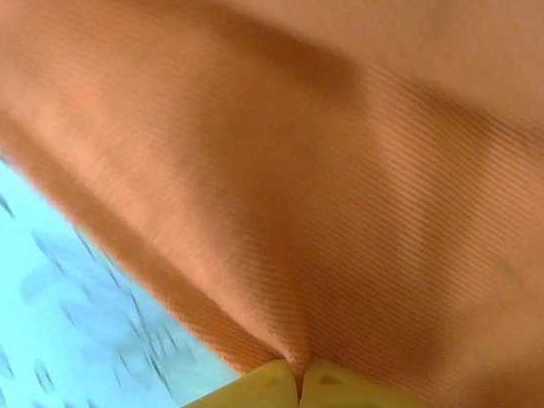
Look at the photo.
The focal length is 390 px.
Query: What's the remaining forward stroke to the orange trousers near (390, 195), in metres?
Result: 0.011
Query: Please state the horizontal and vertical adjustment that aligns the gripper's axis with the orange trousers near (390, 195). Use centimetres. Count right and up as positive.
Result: +2.0, +4.4
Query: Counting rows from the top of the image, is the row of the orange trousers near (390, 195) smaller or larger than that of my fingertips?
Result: smaller
